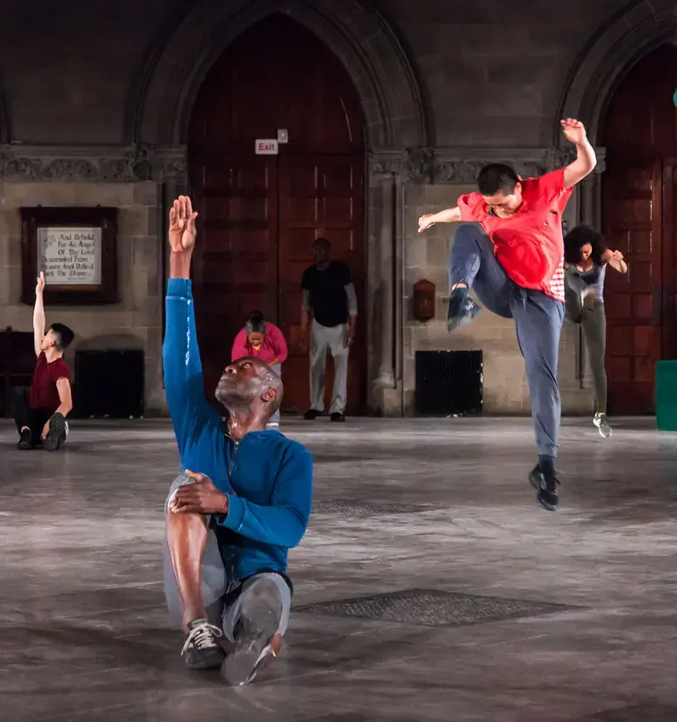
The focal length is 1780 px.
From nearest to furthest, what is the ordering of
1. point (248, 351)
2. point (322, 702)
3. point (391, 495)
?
point (322, 702), point (391, 495), point (248, 351)

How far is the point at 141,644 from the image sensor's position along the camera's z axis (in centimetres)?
523

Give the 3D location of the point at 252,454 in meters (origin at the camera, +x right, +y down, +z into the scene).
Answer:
(-0.24, 0.26, 4.91)

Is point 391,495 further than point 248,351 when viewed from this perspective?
No

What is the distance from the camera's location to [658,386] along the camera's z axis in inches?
628

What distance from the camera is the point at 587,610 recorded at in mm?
5862

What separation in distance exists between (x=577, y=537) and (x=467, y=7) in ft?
39.7

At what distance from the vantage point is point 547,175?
28.0 feet

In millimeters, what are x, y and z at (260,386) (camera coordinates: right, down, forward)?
(-214, 69, 4865)

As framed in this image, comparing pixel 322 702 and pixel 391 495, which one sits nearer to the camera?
pixel 322 702

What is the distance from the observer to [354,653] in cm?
508

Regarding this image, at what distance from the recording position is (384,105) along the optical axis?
1899 cm

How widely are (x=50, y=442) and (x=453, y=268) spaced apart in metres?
6.09

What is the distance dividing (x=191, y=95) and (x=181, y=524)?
14.5m

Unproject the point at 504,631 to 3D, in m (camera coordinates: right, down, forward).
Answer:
(0.51, 0.83, 5.45)

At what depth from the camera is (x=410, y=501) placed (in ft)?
31.4

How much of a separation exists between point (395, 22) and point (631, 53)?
255cm

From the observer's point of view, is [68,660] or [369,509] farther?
[369,509]

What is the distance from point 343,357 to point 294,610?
11992mm

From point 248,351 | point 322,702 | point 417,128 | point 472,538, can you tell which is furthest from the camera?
point 417,128

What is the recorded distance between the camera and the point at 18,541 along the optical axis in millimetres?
7732

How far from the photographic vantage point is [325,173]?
19371mm

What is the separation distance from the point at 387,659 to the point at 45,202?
47.3 feet
